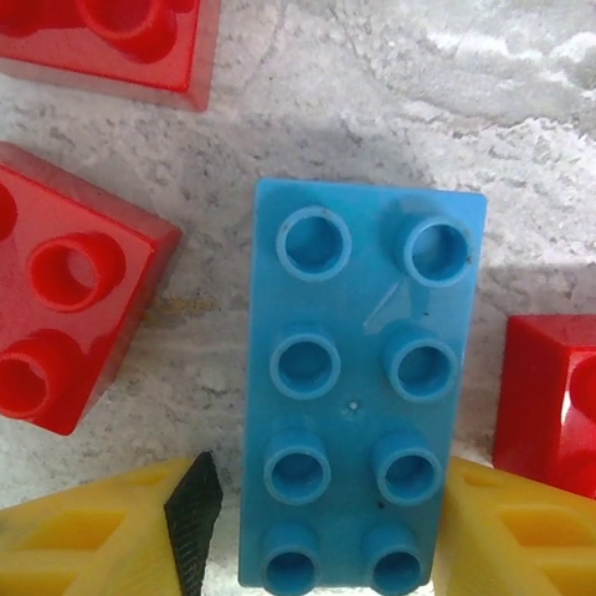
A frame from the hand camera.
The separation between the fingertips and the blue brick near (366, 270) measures 4.8 centimetres.
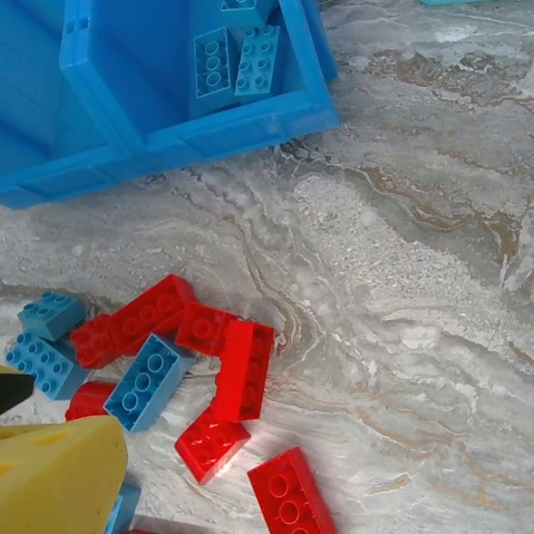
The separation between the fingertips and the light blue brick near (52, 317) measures 32.7 centimetres.
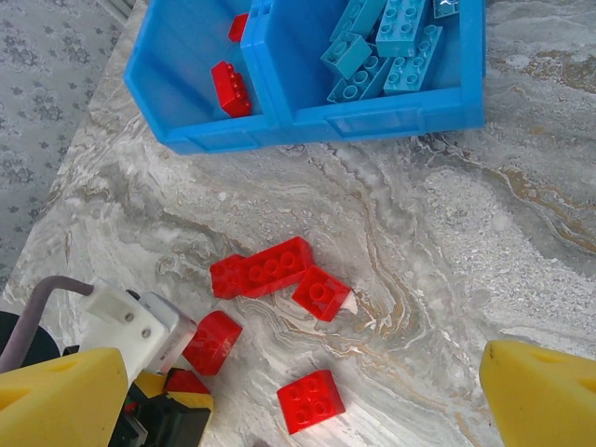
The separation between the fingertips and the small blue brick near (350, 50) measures 28.1 centimetres.
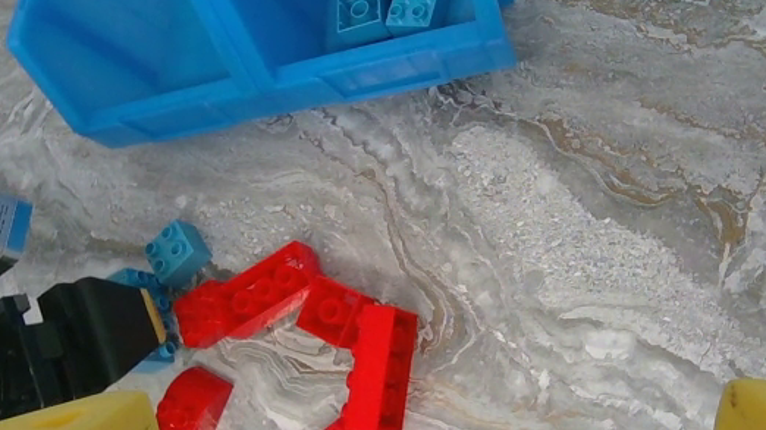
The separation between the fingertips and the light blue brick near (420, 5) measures 31.0 centimetres.
